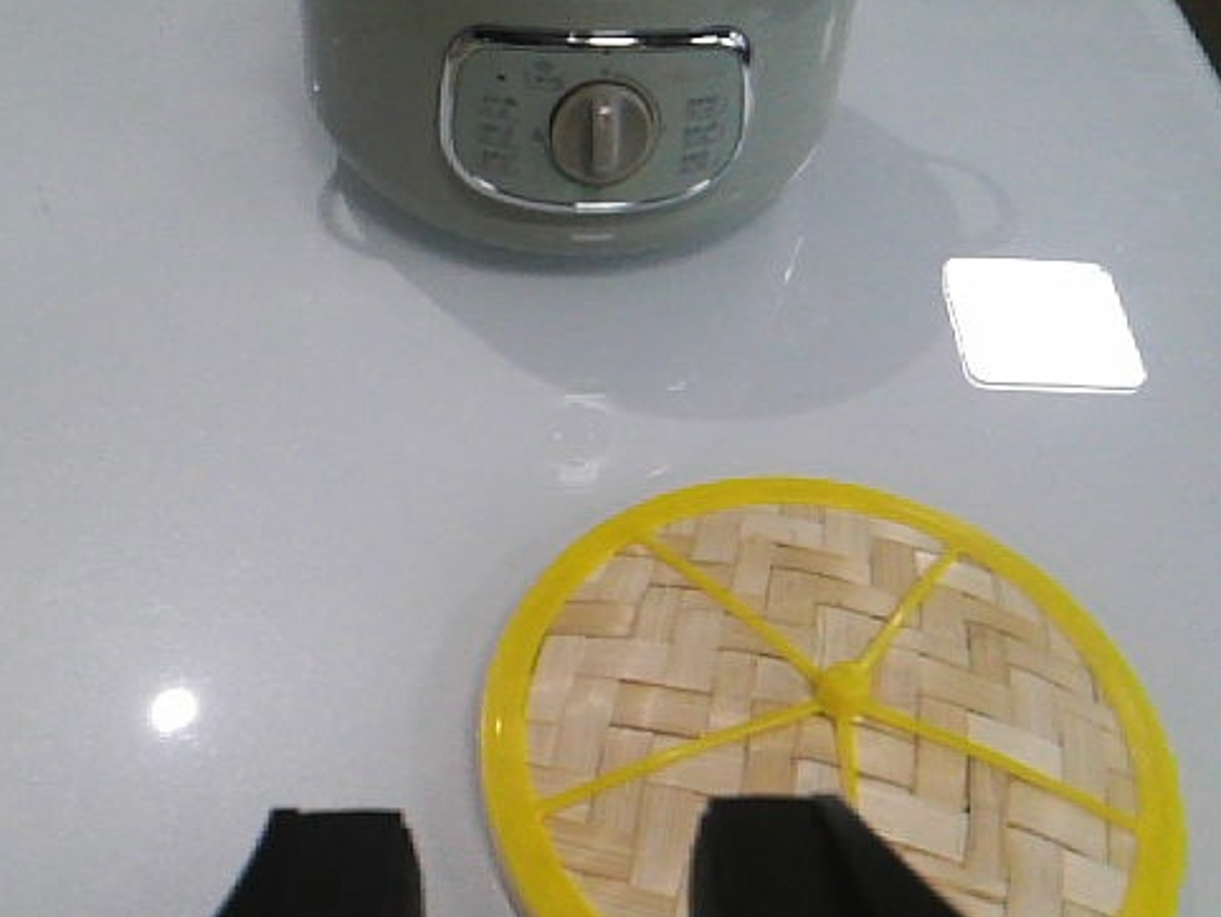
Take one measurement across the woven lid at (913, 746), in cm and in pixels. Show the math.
True size: about 21.7 cm
Edges: (491, 806), (1150, 713)
Size in pixels = sqrt((1150 - 491)^2 + (806 - 713)^2) = 666 px
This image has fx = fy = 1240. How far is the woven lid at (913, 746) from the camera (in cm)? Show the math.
Depth = focal length * true size / size in pixels = 1240 * 21.7 / 666 = 40.4 cm
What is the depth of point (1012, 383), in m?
0.528
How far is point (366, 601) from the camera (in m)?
0.447
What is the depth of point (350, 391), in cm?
50.8
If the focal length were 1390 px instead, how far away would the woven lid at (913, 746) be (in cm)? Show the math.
Depth = focal length * true size / size in pixels = 1390 * 21.7 / 666 = 45.3 cm
